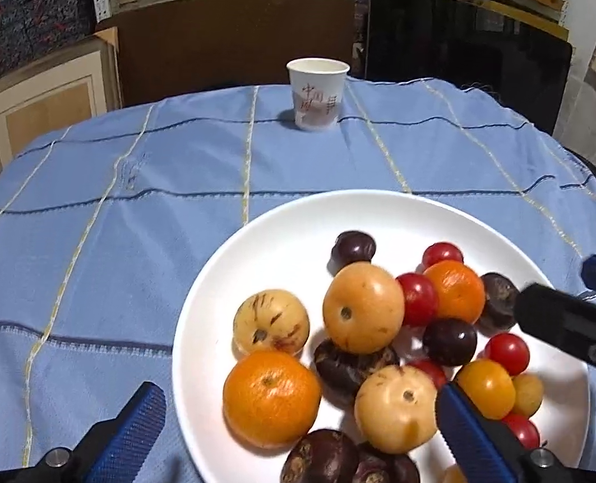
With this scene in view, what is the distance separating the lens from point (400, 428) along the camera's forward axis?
12.6cm

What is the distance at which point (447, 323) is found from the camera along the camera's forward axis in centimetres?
16.3

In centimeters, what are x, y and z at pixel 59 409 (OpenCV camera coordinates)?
(-15.3, 10.0, 16.0)

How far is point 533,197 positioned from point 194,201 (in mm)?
367

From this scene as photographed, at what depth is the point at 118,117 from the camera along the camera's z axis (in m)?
0.475

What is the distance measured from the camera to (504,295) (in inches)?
7.91

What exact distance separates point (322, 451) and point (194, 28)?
49.09 inches

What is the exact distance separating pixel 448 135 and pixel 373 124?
106mm

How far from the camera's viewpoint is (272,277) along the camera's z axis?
225 mm

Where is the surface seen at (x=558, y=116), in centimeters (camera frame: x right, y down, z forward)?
(127.2, -68.1, 127.7)

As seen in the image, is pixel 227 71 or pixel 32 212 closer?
pixel 32 212

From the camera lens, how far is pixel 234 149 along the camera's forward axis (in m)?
0.380

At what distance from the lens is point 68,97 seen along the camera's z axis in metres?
0.947

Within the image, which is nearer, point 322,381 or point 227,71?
point 322,381

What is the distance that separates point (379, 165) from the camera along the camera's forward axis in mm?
366

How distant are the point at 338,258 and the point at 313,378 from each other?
94 mm

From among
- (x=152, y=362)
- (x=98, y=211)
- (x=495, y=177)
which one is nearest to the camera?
(x=152, y=362)

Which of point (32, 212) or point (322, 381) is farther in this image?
point (32, 212)

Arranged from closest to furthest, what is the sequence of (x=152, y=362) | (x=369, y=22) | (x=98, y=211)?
1. (x=152, y=362)
2. (x=98, y=211)
3. (x=369, y=22)

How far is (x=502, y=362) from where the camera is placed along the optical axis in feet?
0.546

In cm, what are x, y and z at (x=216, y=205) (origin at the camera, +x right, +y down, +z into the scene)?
(-7.4, -3.4, 30.7)

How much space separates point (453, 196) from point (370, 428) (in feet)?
0.891

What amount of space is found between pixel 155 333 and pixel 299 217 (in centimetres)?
12.8
